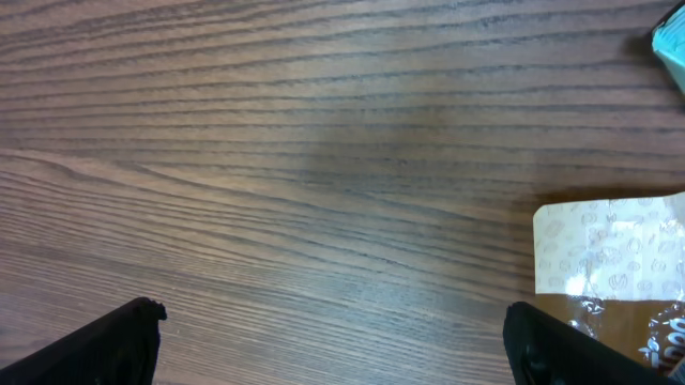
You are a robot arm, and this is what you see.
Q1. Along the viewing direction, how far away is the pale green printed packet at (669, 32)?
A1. 0.127 meters.

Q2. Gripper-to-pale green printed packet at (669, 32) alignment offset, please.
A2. Move the gripper 0.121 meters right and 0.071 meters up.

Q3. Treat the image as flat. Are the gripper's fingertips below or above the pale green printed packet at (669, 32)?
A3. The gripper's fingertips appear below the pale green printed packet at (669, 32) in the image.

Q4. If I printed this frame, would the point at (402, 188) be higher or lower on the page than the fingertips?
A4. In the frame, the point at (402, 188) appears higher than the fingertips.

